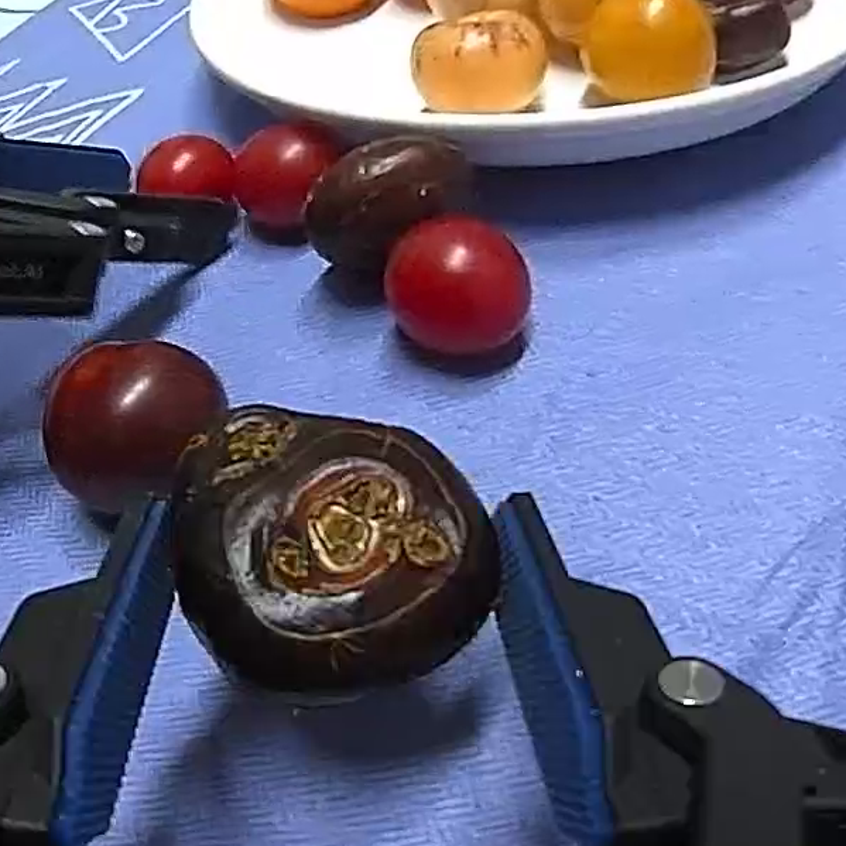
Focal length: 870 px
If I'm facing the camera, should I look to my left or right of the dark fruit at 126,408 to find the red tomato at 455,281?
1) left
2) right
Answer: 1
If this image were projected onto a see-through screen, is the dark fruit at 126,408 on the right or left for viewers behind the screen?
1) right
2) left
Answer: 1
